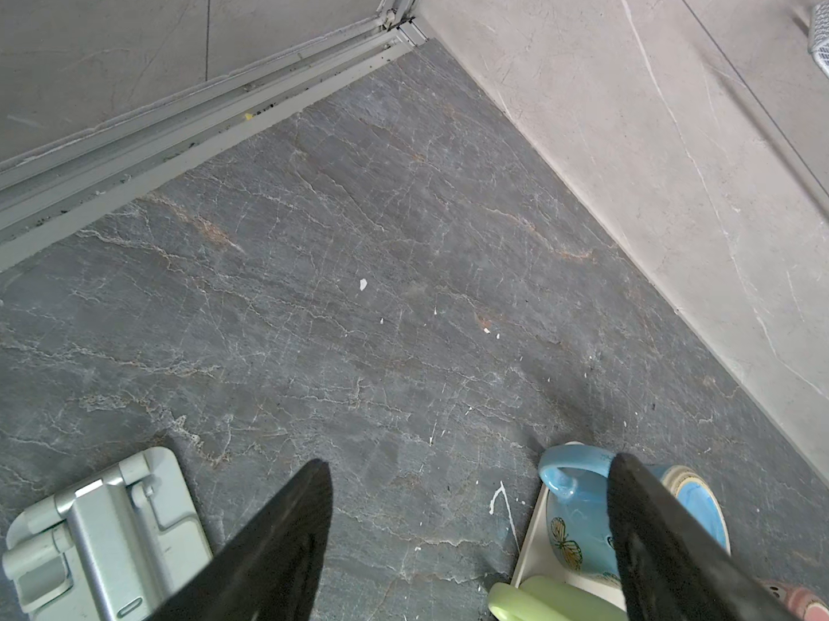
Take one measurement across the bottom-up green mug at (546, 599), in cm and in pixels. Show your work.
True span ≈ 8.5 cm
Endpoints: (488, 599), (602, 599)
Span in the image = 602 − 488 = 114 px
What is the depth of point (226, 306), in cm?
27.1
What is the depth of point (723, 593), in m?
0.053
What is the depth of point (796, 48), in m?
0.390
